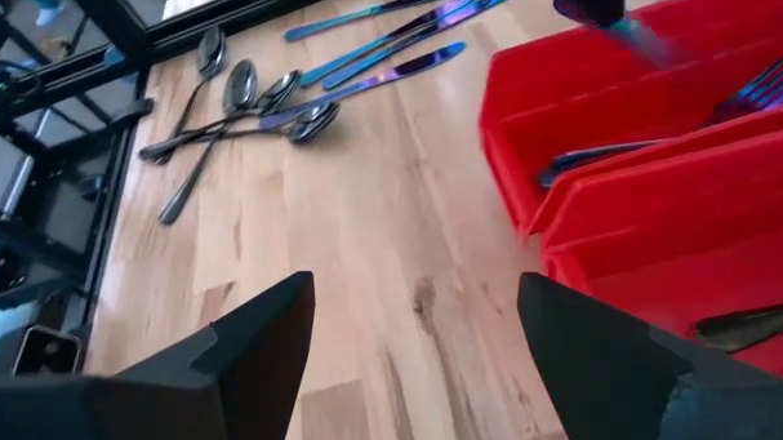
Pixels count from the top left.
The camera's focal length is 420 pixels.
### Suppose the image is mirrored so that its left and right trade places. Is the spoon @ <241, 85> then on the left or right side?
right

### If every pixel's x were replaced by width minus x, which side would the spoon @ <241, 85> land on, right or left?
right

